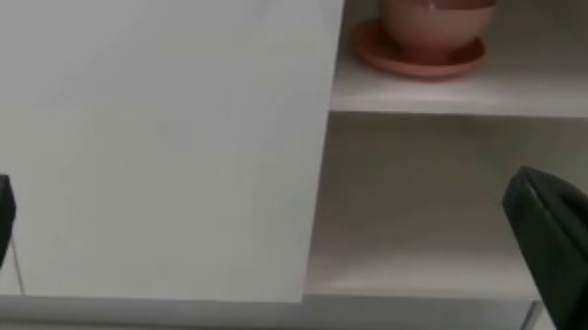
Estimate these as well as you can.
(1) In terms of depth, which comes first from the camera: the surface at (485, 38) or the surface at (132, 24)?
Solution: The surface at (132, 24)
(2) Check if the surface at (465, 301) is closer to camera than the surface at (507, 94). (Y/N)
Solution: N
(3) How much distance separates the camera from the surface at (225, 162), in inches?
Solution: 30.7 in
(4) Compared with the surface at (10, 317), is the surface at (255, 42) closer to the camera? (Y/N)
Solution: Y
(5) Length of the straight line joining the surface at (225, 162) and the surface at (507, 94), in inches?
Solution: 13.5 in
